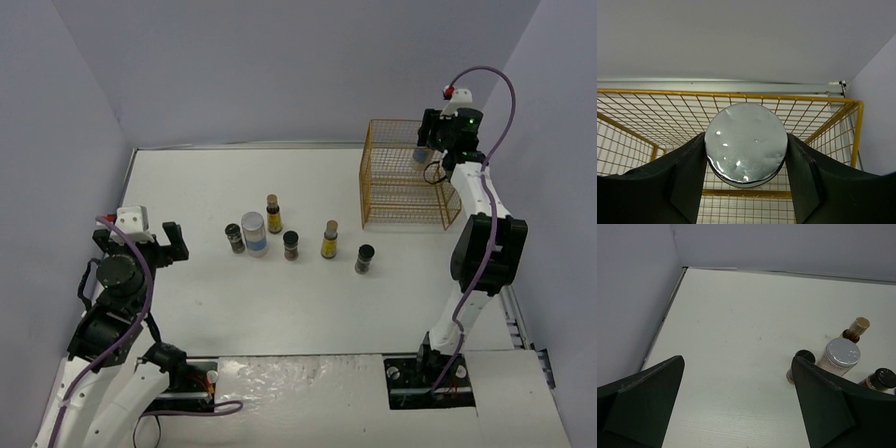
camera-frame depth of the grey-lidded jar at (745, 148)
roughly 12.4 cm

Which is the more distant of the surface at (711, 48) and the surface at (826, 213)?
the surface at (711, 48)

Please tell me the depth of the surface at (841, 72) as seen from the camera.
roughly 40.3 cm

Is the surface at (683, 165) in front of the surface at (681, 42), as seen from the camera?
yes

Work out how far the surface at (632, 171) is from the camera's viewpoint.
roughly 7.5 cm

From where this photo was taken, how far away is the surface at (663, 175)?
roughly 7.1 cm

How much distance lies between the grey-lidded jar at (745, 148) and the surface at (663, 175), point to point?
roughly 6.1 cm

